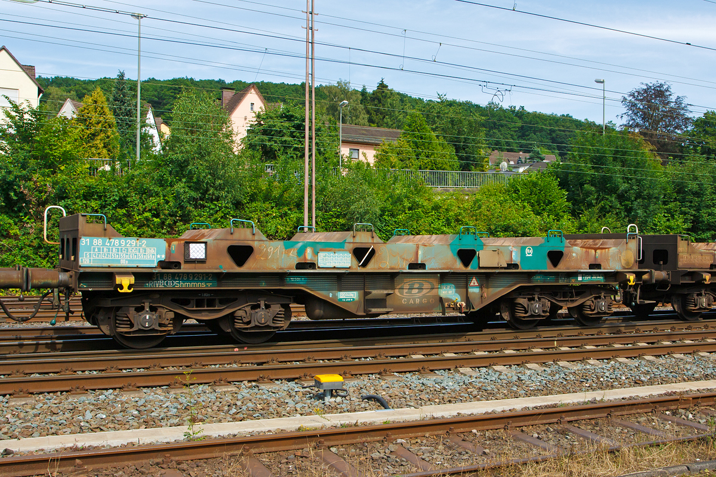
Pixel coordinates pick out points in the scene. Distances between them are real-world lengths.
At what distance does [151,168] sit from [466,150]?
133ft

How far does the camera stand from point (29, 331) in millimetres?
11812

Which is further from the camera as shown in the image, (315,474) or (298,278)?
(298,278)

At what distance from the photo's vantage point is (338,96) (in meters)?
77.8

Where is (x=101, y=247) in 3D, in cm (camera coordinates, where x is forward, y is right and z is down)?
(923, -436, 15)

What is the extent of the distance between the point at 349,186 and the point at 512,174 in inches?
593

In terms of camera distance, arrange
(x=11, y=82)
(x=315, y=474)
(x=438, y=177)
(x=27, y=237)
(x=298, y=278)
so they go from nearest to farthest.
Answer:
(x=315, y=474)
(x=298, y=278)
(x=27, y=237)
(x=438, y=177)
(x=11, y=82)

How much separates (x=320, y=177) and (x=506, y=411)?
21083mm

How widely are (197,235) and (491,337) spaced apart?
6.69m

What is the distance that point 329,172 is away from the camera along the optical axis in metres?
28.4

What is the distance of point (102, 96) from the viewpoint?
170ft

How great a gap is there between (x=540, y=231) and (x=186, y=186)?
58.2ft

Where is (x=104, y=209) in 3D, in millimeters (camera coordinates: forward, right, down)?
(22547, -10541, -1204)

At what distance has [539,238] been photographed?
12.8 metres

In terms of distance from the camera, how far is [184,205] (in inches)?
918

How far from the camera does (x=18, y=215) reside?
2198cm

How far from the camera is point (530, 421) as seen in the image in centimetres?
657

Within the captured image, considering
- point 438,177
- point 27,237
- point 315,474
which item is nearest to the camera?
point 315,474

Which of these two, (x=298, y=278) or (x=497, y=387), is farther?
(x=298, y=278)

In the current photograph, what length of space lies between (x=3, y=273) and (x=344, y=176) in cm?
2093

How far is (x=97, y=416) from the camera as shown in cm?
660

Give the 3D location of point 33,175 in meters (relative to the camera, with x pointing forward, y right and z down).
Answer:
(22.08, -13.22, -2.57)

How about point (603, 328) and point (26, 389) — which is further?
point (603, 328)
